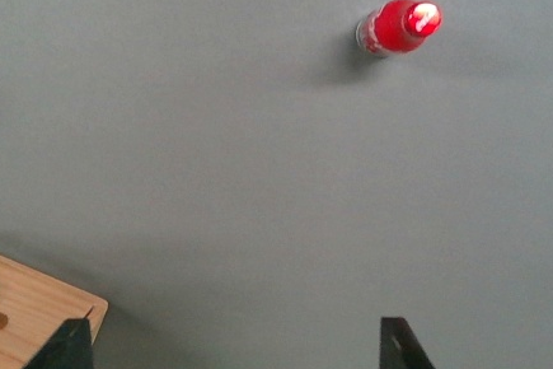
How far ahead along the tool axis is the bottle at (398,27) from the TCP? About 285 mm
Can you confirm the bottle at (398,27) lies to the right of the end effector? Yes
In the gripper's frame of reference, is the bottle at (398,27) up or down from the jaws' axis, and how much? 131 mm up
